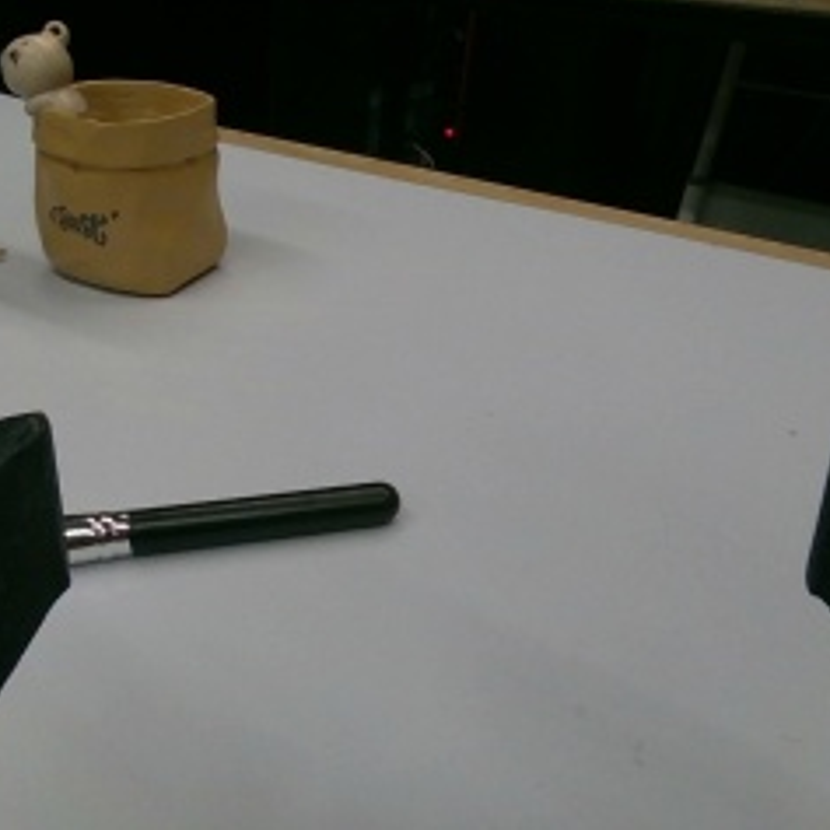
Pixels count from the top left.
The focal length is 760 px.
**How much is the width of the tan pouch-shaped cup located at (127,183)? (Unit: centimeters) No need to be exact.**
Somewhere near 8 centimeters.

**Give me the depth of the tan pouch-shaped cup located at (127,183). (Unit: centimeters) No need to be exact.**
31 centimeters.

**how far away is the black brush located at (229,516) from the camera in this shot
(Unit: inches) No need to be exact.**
That's 8 inches.

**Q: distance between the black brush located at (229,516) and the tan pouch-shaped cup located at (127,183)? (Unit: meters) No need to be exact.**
approx 0.17 meters

